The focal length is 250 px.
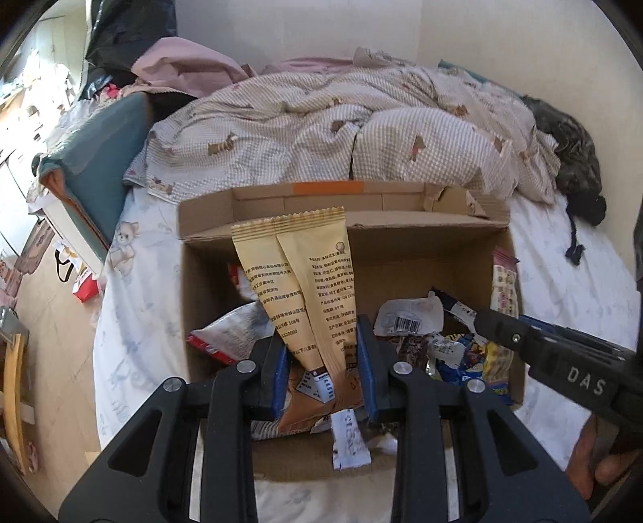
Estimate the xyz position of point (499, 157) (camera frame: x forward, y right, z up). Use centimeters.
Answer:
(33.7, 31.8, 18.1)

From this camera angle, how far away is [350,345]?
10.5 cm

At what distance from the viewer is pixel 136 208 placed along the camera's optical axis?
39.5 cm

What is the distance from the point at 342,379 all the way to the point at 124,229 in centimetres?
49.1

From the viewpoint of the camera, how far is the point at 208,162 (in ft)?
1.527

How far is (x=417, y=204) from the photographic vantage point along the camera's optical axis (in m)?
0.348

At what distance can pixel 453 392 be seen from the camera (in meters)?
0.068

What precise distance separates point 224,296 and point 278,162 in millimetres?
326

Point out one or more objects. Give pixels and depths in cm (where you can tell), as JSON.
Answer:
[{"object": "rumpled checked quilt", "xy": [362, 133], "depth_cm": 39.1}, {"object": "tan snack packet", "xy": [310, 282], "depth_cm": 10.8}, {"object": "cord", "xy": [579, 201]}, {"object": "open cardboard box", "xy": [209, 282], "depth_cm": 19.2}, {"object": "pink packet", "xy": [502, 286], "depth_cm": 13.3}, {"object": "teal cushion", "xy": [97, 161]}]

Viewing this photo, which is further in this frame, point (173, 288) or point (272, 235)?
point (173, 288)

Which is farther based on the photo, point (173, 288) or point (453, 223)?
point (173, 288)

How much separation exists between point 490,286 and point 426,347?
0.098 m

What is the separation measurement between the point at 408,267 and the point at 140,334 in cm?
35.4

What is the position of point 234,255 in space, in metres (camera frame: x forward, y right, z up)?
(0.191, -0.071, 0.002)

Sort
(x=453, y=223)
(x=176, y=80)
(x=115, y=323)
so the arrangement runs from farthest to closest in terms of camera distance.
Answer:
(x=176, y=80) → (x=115, y=323) → (x=453, y=223)

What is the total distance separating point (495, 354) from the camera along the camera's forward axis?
12.6cm

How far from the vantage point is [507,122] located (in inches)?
15.58

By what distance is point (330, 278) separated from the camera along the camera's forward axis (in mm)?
113
